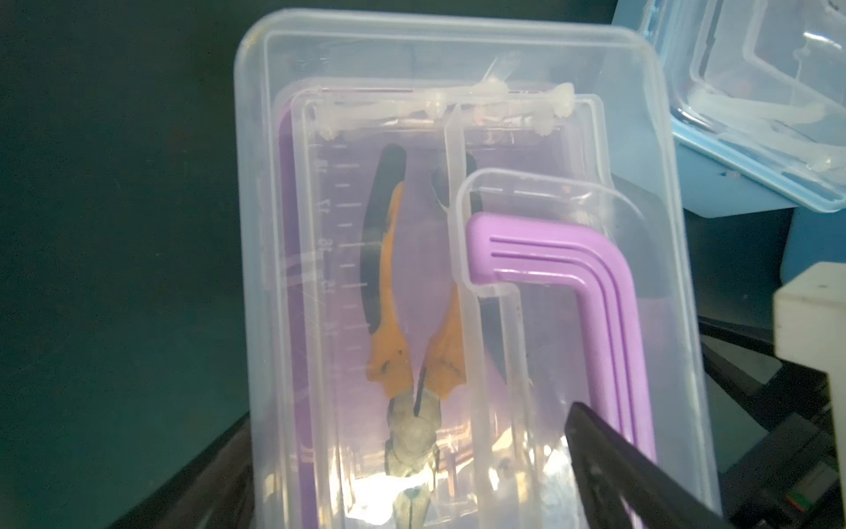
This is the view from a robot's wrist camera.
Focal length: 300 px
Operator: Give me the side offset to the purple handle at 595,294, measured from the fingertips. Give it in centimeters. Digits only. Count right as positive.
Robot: 4.8
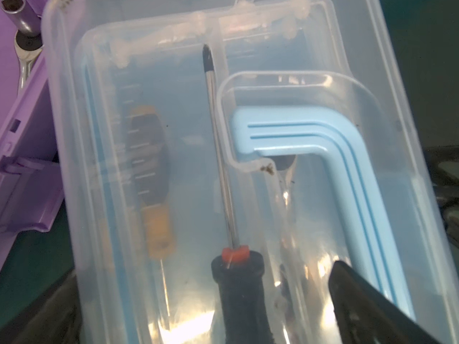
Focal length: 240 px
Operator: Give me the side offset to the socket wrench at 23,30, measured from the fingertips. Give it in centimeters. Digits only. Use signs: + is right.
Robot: -14.2
